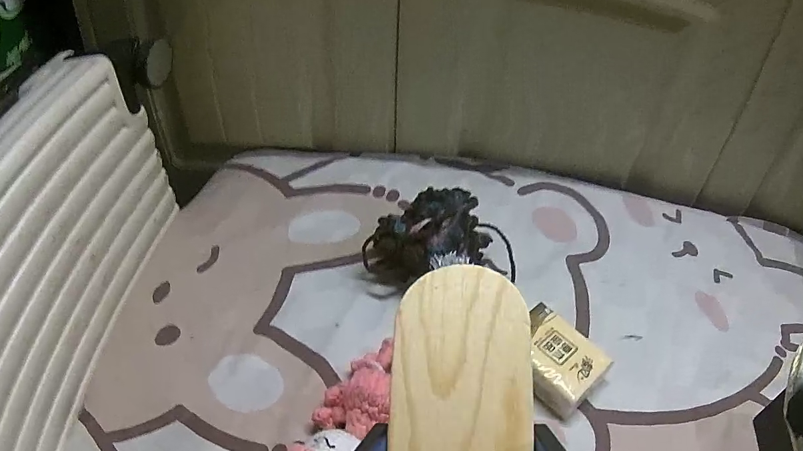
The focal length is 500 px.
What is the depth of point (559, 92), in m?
0.449
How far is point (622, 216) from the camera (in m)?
0.477
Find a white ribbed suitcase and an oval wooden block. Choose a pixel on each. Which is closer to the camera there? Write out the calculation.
White ribbed suitcase: at (49, 214), depth: about 25.7 cm
Oval wooden block: at (460, 424), depth: about 11.6 cm
Comparison: 11.6 < 25.7
Closer: oval wooden block
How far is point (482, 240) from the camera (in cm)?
40.5
